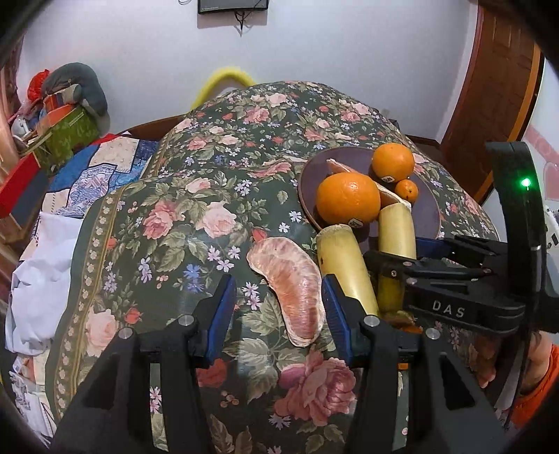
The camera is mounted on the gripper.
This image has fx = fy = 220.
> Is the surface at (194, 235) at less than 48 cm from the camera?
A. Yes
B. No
A
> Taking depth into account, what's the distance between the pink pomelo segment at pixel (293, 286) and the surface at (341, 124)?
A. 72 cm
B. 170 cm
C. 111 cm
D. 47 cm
D
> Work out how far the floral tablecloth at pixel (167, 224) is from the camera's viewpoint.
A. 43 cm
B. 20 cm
B
